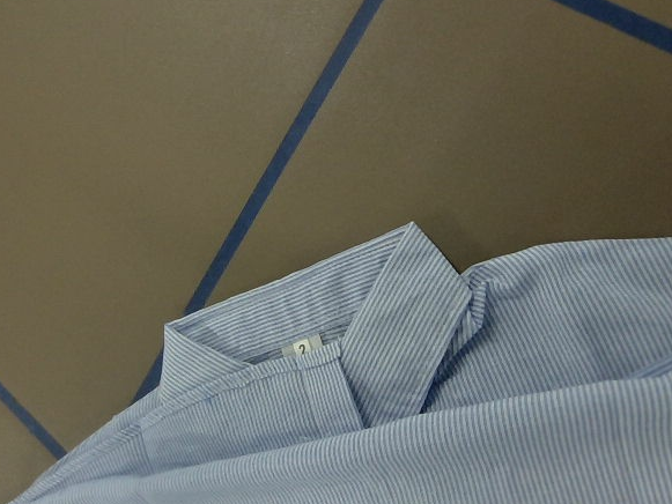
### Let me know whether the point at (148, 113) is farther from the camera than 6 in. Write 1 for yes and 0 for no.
1

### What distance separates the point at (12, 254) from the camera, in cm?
Close to 38.0 cm.

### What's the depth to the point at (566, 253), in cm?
Its depth is about 25.5 cm.

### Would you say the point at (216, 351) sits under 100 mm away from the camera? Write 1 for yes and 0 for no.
0

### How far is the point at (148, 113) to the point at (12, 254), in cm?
approx 14.9 cm

